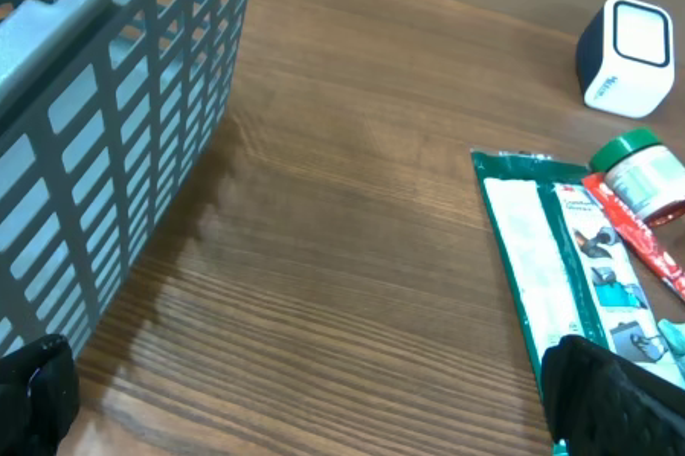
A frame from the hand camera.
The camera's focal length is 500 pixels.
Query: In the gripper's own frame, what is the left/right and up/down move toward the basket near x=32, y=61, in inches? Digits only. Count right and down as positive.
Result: -2.7, -1.8
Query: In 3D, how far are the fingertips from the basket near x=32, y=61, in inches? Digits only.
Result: 3.9
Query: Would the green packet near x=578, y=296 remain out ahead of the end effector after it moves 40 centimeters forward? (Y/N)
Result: N
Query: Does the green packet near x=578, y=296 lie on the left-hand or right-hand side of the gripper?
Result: right
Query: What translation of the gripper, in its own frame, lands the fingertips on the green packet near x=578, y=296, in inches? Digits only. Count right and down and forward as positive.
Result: 8.8, 7.8, 10.5
